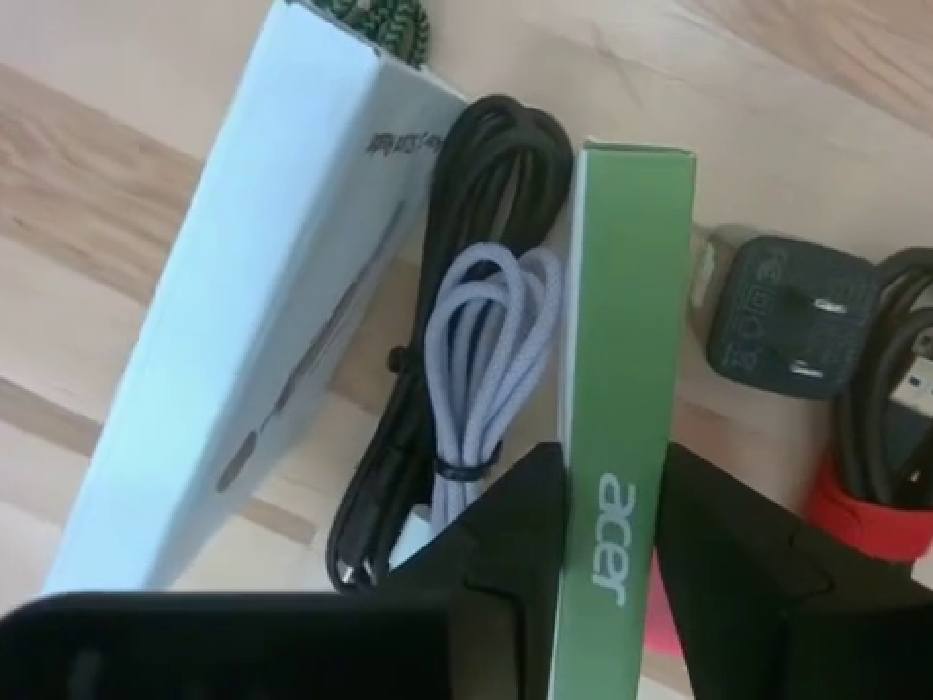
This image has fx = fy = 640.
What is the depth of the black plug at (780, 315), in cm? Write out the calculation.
Physical size ≈ 3.1 cm
Edges: (762, 387), (799, 241)
Size in the image = sqrt((799 - 762)^2 + (387 - 241)^2) = 151 px
Depth = focal length * physical size / size in the image = 640 * 3.1 / 151 = 13.1 cm
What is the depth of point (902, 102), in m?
0.15
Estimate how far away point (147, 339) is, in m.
0.10
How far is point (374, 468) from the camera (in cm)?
17.4
